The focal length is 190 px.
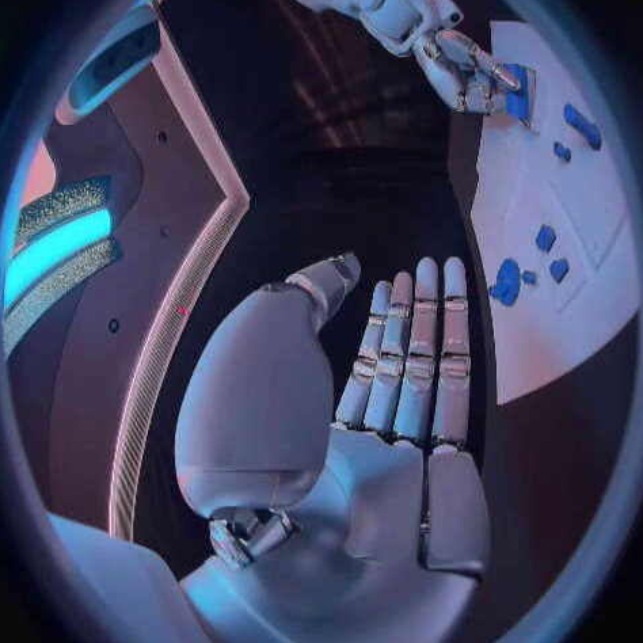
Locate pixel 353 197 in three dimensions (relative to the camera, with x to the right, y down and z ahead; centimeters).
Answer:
(21.0, -66.4, 110.7)

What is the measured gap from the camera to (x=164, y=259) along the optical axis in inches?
44.87

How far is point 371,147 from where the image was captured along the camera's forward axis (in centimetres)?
105.2

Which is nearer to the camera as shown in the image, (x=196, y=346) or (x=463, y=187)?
(x=463, y=187)

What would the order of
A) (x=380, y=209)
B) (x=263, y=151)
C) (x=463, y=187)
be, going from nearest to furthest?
1. (x=463, y=187)
2. (x=380, y=209)
3. (x=263, y=151)

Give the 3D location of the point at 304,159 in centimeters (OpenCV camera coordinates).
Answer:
(-14.6, -108.8, 130.8)

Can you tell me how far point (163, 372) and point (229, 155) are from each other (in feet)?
5.702

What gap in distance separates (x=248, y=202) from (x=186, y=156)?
0.773m

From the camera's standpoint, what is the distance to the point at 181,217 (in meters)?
1.188

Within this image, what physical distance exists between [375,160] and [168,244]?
1692mm

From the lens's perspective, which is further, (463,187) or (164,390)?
(164,390)

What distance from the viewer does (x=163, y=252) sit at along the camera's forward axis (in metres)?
1.119

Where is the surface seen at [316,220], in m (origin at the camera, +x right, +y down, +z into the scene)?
(-0.034, -0.547, 1.168)

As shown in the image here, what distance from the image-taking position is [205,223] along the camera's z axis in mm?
1409

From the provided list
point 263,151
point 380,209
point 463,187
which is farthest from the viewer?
point 263,151

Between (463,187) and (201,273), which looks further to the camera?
(201,273)

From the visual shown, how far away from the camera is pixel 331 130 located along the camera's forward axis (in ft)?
3.514

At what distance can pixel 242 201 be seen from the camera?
1.684 m

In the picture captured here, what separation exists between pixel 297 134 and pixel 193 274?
1.295 metres

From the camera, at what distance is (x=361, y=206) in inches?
41.21

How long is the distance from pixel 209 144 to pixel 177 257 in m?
0.880

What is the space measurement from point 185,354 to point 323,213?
1390 millimetres

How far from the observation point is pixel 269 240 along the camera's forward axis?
1.311 m
